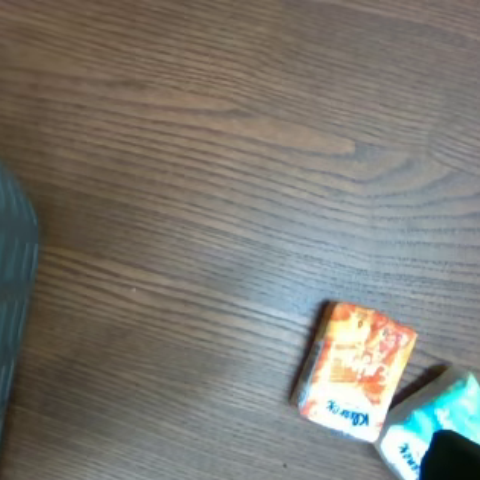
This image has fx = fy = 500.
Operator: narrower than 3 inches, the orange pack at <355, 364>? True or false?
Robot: true
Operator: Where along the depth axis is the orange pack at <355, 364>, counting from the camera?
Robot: 30.5 centimeters or so.
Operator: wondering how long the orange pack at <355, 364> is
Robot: About 7.7 centimeters.
